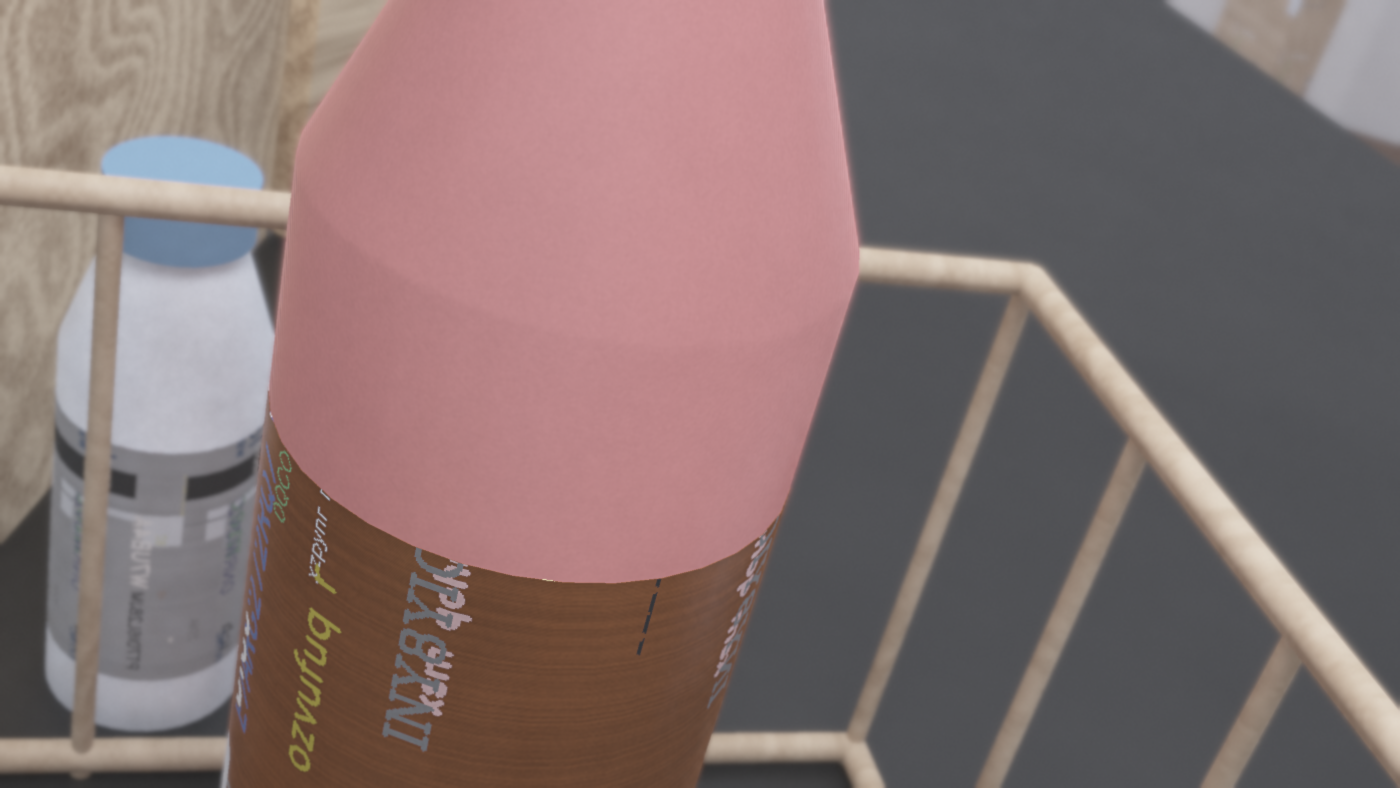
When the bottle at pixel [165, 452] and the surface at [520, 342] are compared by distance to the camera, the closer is the surface at [520, 342].
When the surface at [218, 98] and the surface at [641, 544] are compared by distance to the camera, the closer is the surface at [641, 544].
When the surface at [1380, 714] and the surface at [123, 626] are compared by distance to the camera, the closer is the surface at [1380, 714].
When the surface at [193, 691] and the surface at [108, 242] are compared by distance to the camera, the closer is the surface at [108, 242].
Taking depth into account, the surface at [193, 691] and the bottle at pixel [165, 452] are 68 mm apart.
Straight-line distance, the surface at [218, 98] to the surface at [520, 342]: 325 mm.
